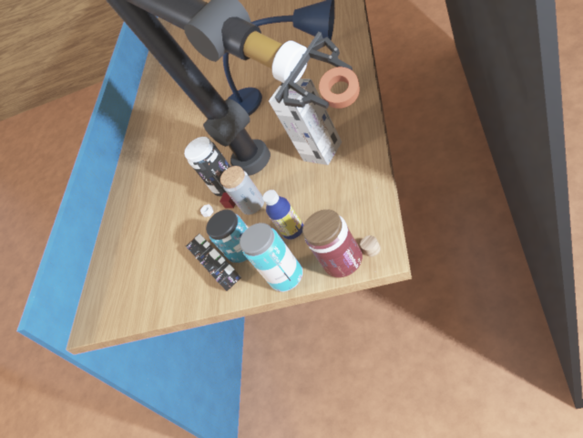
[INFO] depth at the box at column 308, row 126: 1.22m
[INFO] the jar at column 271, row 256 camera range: 1.05m
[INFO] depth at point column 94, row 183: 1.56m
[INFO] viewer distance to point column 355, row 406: 1.84m
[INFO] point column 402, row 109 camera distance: 2.60m
